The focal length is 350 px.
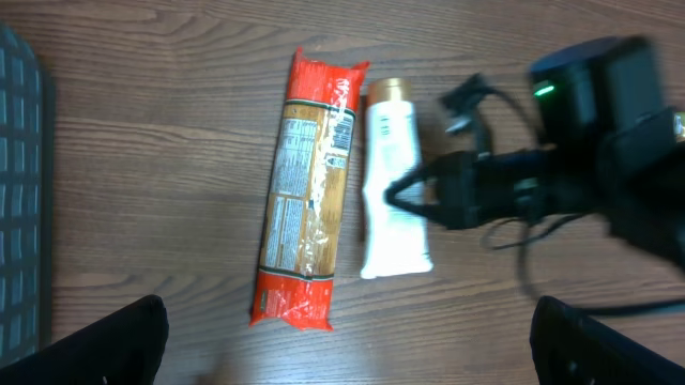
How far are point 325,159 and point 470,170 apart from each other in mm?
145

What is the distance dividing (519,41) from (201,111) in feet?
1.325

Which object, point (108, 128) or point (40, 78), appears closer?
point (40, 78)

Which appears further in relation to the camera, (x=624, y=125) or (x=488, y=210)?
(x=488, y=210)

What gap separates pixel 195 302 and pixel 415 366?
273 mm

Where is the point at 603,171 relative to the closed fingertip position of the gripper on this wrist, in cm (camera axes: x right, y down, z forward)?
(17.5, -4.8, 13.5)

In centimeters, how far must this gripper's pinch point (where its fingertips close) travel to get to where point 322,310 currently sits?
29.2

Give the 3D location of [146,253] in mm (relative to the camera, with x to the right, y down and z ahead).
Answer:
(-212, 65, 370)

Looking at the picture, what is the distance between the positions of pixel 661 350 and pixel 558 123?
47.0 centimetres

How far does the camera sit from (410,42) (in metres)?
0.420

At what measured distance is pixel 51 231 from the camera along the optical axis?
1.160 ft

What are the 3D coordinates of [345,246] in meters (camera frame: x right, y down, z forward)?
(0.002, 0.062, 0.409)

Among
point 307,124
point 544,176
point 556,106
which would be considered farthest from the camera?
point 307,124

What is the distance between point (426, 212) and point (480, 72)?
8.74 inches

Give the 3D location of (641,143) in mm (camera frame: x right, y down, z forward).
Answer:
(191, -32, 220)

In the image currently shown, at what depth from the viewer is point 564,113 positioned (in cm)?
24.2

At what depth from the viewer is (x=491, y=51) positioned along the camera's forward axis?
0.440 meters

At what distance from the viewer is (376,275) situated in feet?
1.265

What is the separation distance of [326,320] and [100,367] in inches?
12.83

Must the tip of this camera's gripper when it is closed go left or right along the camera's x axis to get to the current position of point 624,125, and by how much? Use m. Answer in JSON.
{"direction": "right", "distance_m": 0.178}

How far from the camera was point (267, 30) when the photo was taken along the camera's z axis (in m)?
0.390

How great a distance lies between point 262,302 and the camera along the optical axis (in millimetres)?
362

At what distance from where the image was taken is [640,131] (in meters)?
0.219

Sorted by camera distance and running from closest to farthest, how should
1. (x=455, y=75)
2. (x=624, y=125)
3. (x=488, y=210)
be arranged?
1. (x=624, y=125)
2. (x=488, y=210)
3. (x=455, y=75)

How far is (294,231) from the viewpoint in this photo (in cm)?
36.1

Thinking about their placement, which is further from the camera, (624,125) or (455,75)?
(455,75)

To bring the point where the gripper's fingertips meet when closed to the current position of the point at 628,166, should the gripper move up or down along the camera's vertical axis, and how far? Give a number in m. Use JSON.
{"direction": "up", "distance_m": 0.051}
